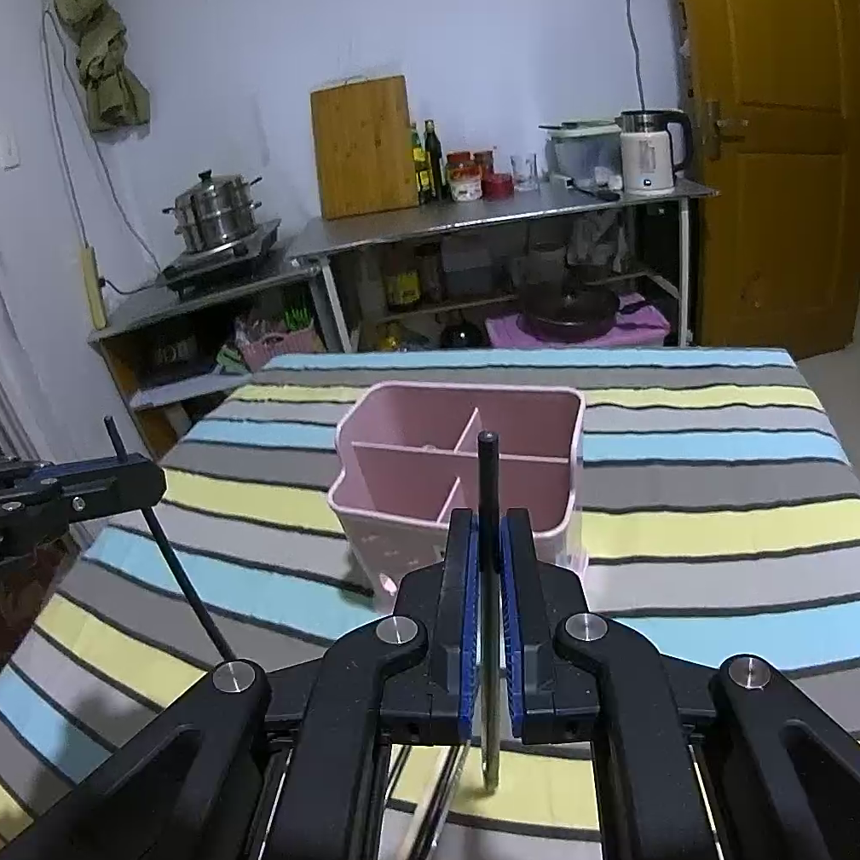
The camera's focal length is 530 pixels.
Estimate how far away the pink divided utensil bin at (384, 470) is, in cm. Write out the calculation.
Real size ≈ 15.1 cm
Edges: (328, 495), (576, 494)
Size in the image = √((576 - 328)² + (495 - 494)²) = 248 px
Depth = focal length × real size / size in the image = 530 × 15.1 / 248 = 32.3 cm
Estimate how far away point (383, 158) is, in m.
1.500
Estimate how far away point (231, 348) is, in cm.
139.5
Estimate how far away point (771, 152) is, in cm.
137.1
